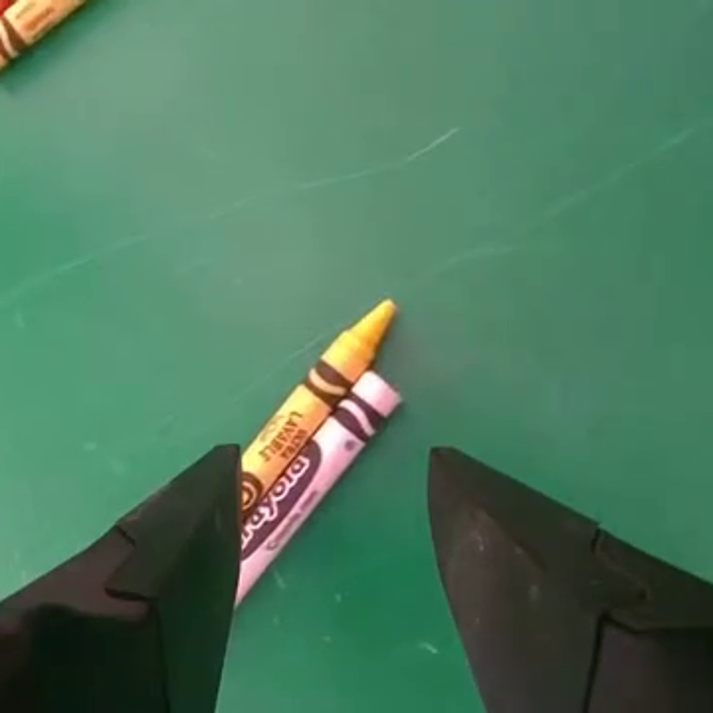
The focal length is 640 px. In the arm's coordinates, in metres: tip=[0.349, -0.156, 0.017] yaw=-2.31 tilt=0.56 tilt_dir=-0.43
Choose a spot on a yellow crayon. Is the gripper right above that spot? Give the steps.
Yellow crayon: at (319, 387)
Where the gripper would land: (345, 475)
Gap right in the picture ≈ -0.005 m
Gap up in the picture ≈ 0.017 m
Picture right, in the arm's axes = (cos(yaw), sin(yaw)) = (cos(-2.31), sin(-2.31)) = (-0.674, -0.739)
Picture up, in the arm's axes = (-sin(yaw), cos(yaw)) = (0.739, -0.674)
Move = gap right × picture right + gap up × picture up = -0.005 × (-0.674, -0.739) + 0.017 × (0.739, -0.674) = (0.016, -0.008) m
New position = tip + move = (0.349, -0.156) + (0.016, -0.008) = (0.365, -0.164) m
Length of the move = √(0.016² + (-0.008)²) = 0.018 m
Lined up (within 0.02 m)? 0.018 < 0.02, so yes
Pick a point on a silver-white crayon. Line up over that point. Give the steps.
Silver-white crayon: at (309, 492)
Where the gripper would land: (345, 475)
Gap right in the picture ≈ -0.007 m
Gap up in the picture ≈ -0.003 m
Picture right, in the arm's axes = (cos(yaw), sin(yaw)) = (cos(-2.31), sin(-2.31)) = (-0.674, -0.739)
Picture up, in the arm's axes = (-sin(yaw), cos(yaw)) = (0.739, -0.674)
Move = gap right × picture right + gap up × picture up = -0.007 × (-0.674, -0.739) + (-0.003) × (0.739, -0.674) = (0.003, 0.007) m
New position = tip + move = (0.349, -0.156) + (0.003, 0.007) = (0.352, -0.149) m
Length of the move = √(0.003² + 0.007²) = 0.008 m
Already lined up (within 0.02 m)? 0.008 < 0.02, so yes
